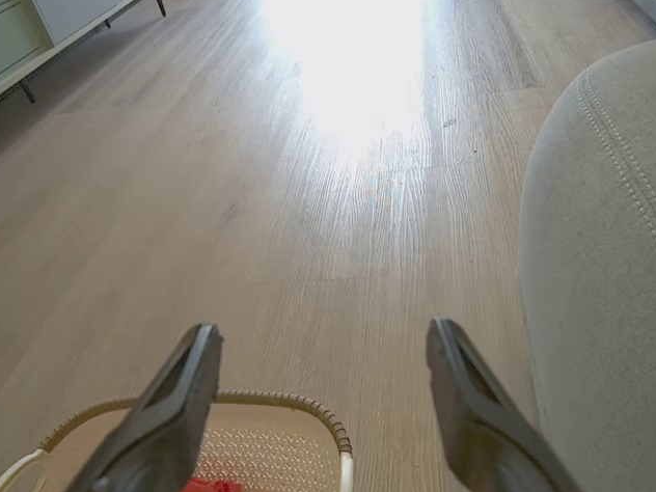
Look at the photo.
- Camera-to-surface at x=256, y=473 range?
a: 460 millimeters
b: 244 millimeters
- a
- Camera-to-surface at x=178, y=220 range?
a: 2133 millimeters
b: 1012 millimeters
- b
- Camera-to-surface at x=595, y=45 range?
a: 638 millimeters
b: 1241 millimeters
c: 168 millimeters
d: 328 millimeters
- b
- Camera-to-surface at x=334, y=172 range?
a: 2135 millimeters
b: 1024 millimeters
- b
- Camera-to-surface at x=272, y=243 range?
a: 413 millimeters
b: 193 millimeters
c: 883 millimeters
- c
